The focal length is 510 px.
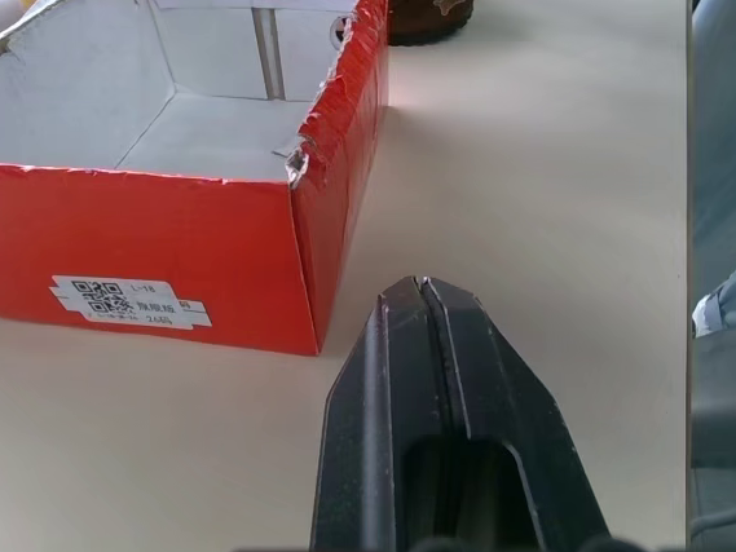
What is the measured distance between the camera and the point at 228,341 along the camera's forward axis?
18.6 cm

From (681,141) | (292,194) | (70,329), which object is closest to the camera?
(292,194)

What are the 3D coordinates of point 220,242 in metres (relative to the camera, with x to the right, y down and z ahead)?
(-0.044, -0.010, 0.154)

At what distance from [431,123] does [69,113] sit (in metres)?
0.179

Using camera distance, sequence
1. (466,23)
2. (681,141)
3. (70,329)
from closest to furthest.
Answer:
(70,329) < (681,141) < (466,23)

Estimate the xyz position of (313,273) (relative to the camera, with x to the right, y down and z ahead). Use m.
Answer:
(-0.017, -0.001, 0.162)

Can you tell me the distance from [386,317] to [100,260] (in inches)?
5.06

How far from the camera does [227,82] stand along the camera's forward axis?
0.307 m

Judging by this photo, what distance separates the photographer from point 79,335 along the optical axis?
0.184 m

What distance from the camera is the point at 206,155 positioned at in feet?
0.892

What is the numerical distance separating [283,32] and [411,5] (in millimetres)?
107

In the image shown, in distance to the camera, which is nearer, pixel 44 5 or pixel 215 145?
pixel 44 5

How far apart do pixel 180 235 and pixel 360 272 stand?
77mm

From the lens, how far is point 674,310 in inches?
7.64

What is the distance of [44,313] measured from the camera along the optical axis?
194 millimetres

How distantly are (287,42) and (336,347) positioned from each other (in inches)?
7.54

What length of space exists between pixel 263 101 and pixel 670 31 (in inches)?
11.70

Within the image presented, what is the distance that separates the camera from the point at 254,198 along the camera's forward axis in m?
0.141

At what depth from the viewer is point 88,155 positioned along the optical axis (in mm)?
246

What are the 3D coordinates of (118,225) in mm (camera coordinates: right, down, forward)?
(-76, -15, 155)

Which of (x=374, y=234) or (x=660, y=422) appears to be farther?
(x=374, y=234)

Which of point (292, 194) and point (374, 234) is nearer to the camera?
point (292, 194)

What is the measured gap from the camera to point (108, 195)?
14.8cm
